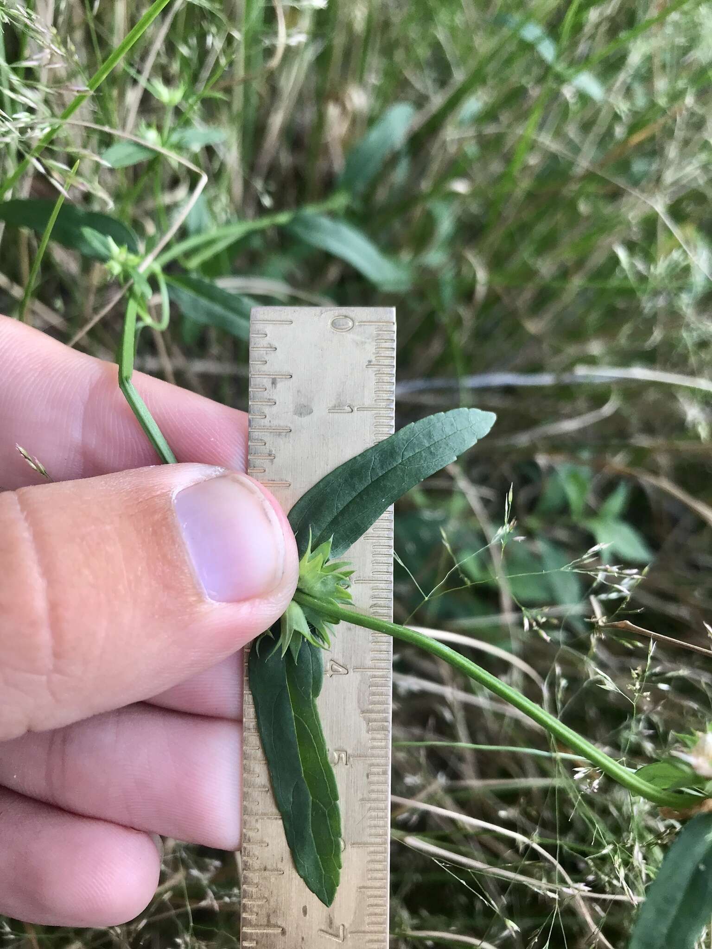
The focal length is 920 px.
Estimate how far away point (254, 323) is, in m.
0.122
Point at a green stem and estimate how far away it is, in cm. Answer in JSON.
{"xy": [508, 697], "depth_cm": 9.8}
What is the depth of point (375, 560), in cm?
12.0
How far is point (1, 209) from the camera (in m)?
0.121
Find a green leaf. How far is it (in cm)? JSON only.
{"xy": [299, 760], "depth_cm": 11.2}
